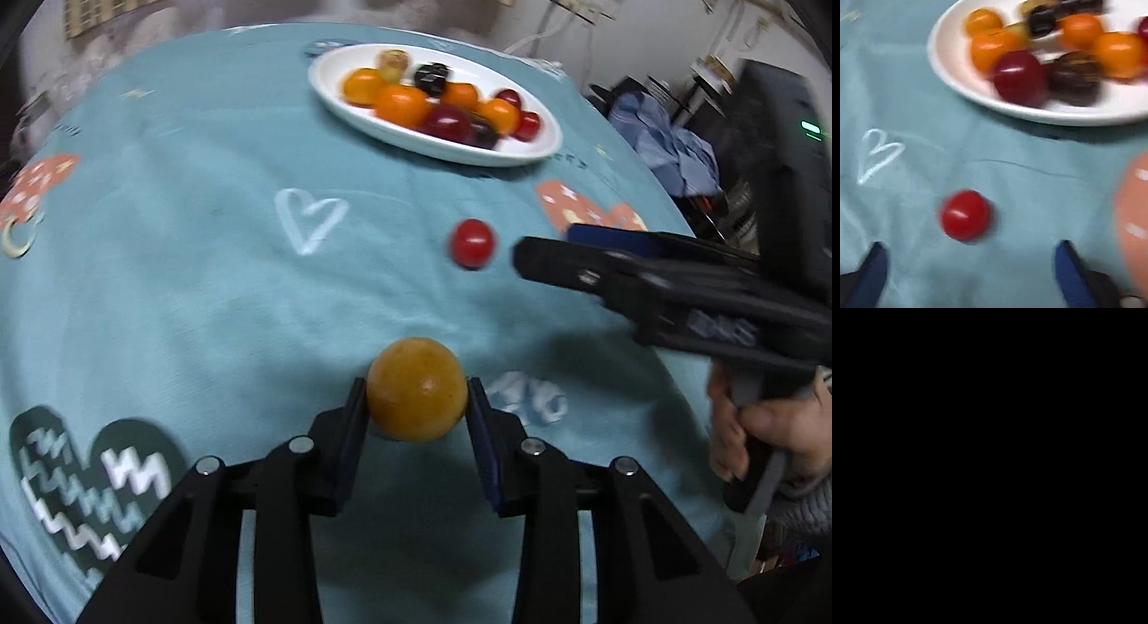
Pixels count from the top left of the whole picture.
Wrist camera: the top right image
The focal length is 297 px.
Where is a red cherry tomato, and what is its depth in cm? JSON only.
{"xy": [965, 214], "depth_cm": 16.5}
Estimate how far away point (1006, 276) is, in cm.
15.5
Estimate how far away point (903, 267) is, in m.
0.17
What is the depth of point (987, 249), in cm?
16.7
